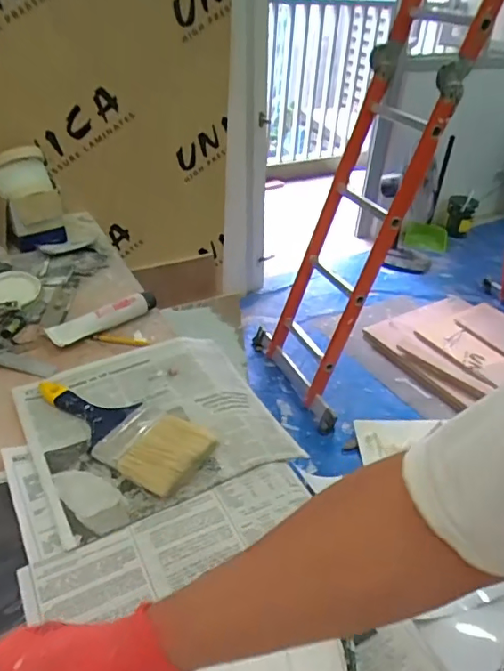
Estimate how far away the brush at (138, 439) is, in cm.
65.5
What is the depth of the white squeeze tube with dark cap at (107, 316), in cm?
83.4
